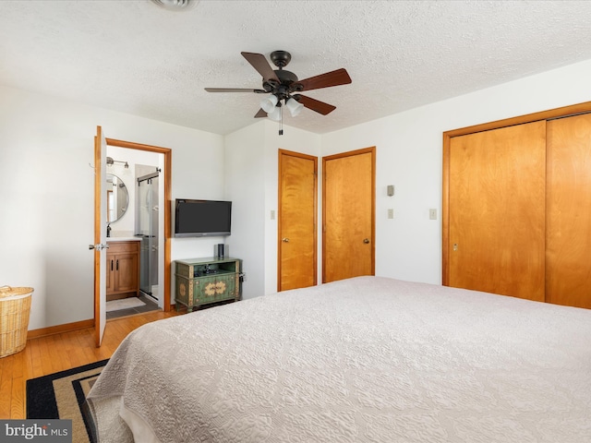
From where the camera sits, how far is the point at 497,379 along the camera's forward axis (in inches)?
35.0

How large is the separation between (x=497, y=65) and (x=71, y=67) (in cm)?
342

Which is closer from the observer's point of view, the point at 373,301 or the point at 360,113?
the point at 373,301

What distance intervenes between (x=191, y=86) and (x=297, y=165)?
1.74 meters

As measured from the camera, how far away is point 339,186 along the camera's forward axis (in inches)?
164

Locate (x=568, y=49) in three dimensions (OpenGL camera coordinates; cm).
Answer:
(196, 123, -219)

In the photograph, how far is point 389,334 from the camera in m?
1.24

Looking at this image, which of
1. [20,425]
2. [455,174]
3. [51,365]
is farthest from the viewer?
[455,174]

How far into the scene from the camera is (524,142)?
2.65 m

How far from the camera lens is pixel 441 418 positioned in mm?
713

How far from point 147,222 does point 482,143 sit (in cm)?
465

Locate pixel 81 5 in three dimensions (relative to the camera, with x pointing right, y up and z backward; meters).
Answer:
(-1.23, 1.24, -1.75)

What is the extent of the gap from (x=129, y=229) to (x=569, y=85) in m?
5.75

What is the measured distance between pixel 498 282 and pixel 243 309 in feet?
8.10

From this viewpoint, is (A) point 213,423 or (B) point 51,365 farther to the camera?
(B) point 51,365

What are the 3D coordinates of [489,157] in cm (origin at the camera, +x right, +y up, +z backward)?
(181, 60, -285)

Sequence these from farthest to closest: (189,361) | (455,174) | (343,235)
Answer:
(343,235) → (455,174) → (189,361)

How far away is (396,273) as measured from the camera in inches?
137

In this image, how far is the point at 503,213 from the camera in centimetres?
278

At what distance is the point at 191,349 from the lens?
1.11 m

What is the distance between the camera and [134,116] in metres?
3.63

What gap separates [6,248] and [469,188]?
14.6 ft
